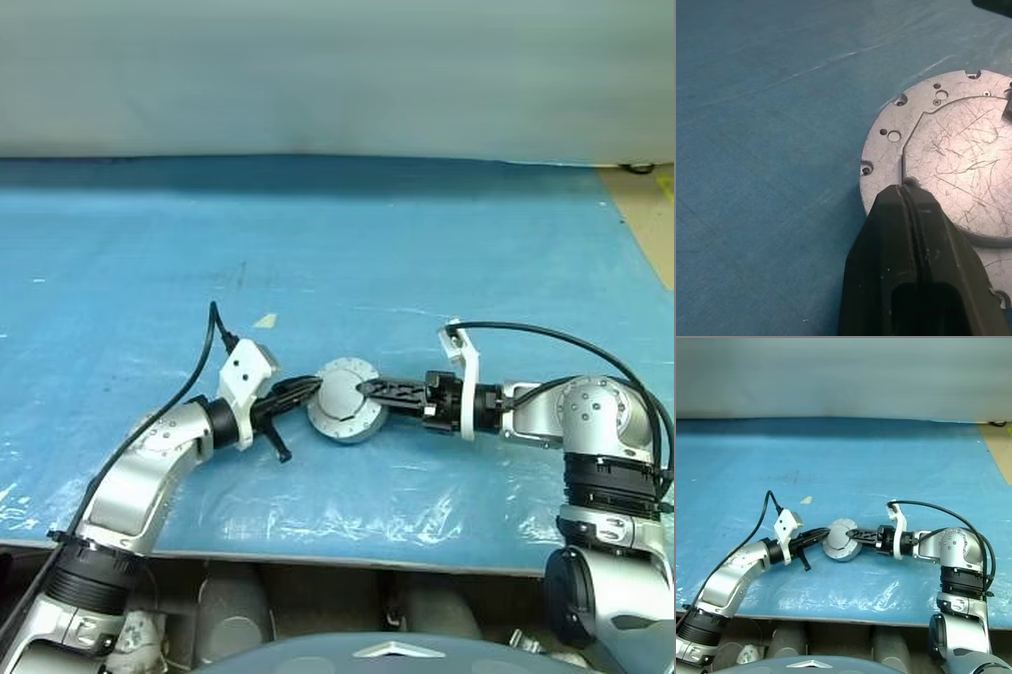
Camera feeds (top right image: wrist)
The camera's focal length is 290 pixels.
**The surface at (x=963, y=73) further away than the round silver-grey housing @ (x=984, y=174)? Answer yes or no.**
Yes.

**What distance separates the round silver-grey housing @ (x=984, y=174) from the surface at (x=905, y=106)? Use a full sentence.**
Measured point to point, the round silver-grey housing @ (x=984, y=174) and the surface at (x=905, y=106) are 4.6 cm apart.

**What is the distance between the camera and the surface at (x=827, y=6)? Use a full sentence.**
Along the camera's viewing axis, the surface at (x=827, y=6) is 32.6 cm out.

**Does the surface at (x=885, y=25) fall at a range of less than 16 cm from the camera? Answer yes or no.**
No.

